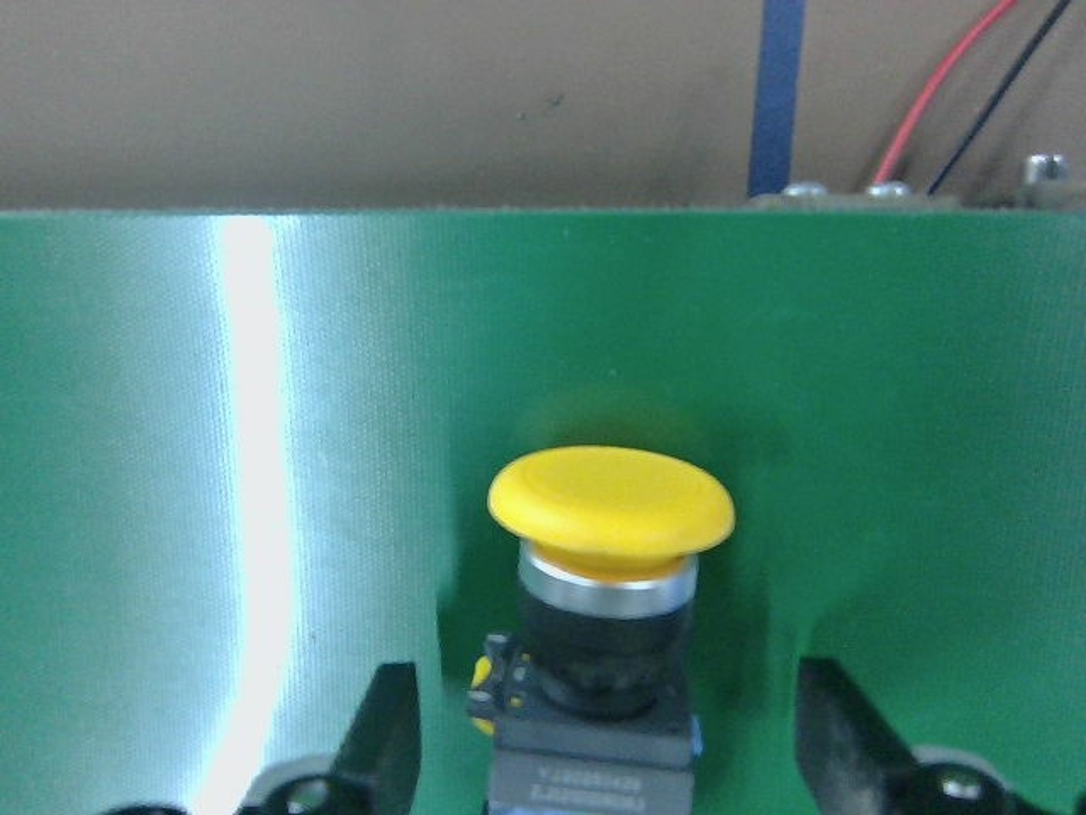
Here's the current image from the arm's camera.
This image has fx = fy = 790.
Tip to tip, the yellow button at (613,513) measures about 4.1 cm.
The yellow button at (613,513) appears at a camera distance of 12.8 cm.
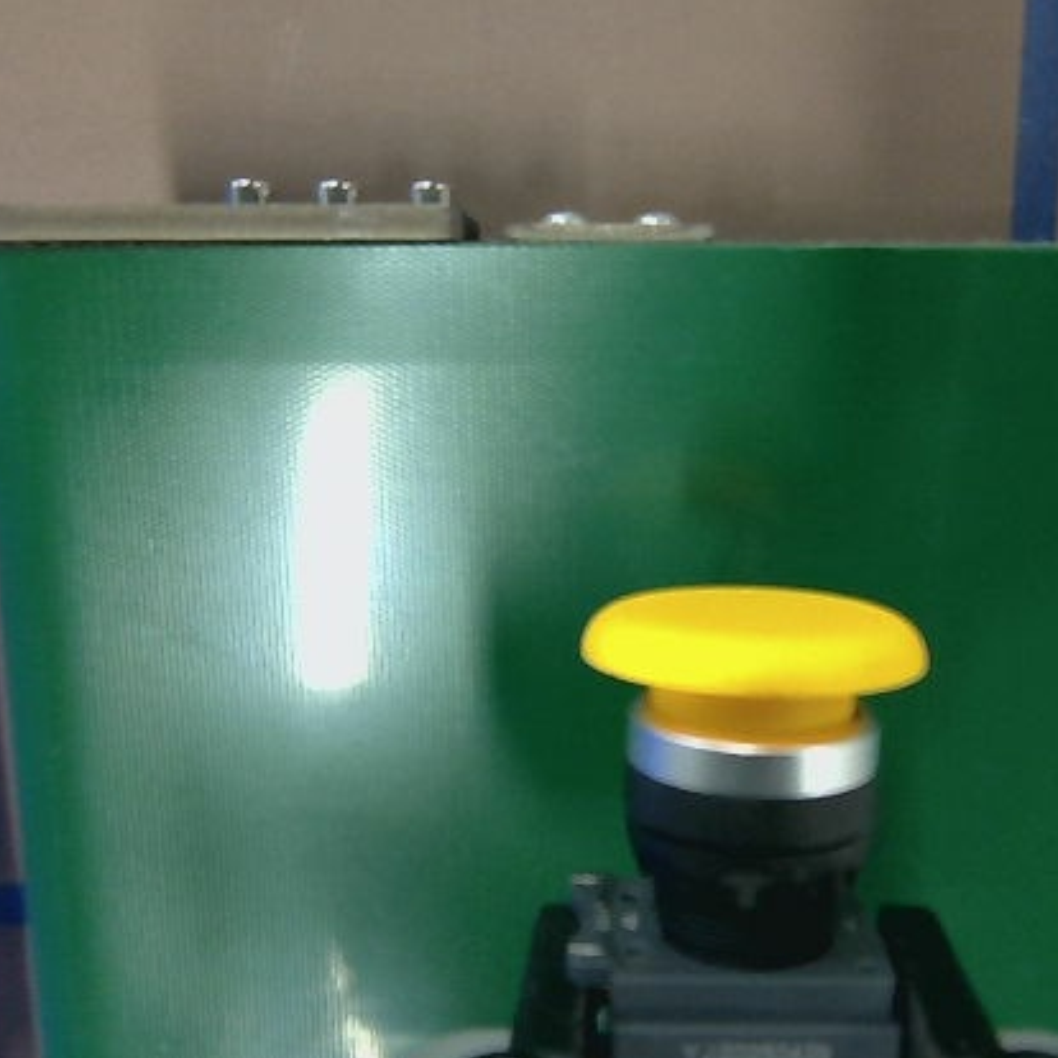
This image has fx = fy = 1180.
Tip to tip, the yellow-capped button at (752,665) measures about 4.4 cm.
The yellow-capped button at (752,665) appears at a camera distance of 14.0 cm.
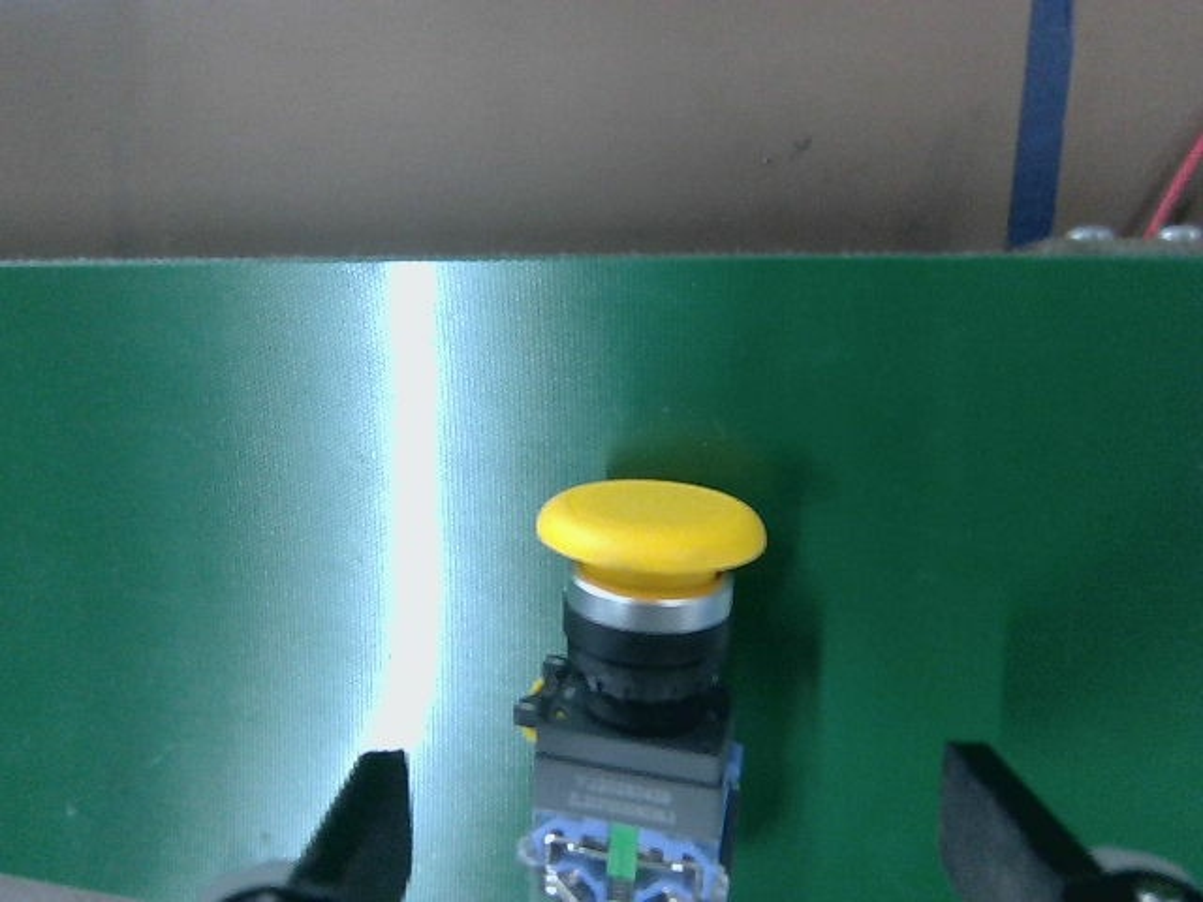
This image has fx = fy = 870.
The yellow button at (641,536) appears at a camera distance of 14.3 cm.
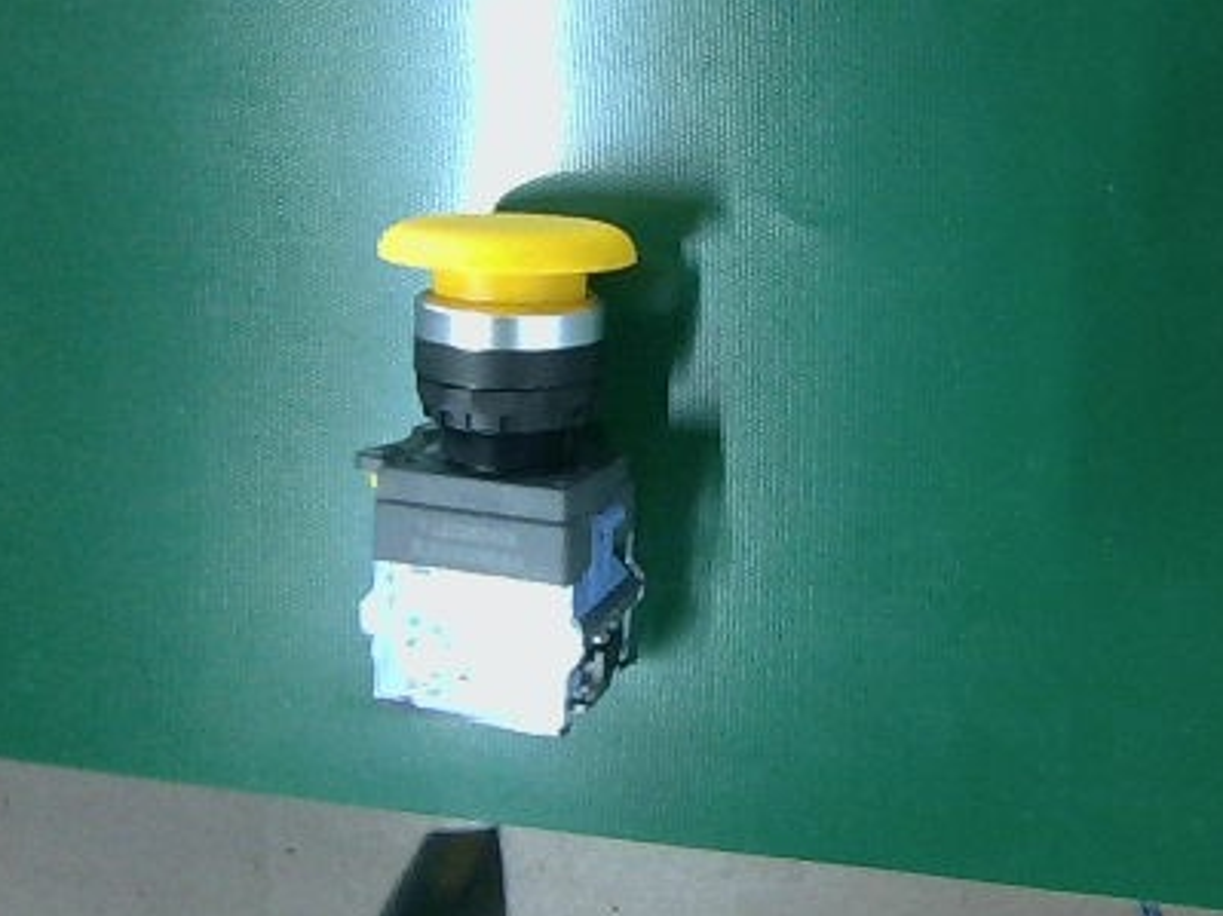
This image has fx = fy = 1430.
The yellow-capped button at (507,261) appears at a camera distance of 21.3 cm.
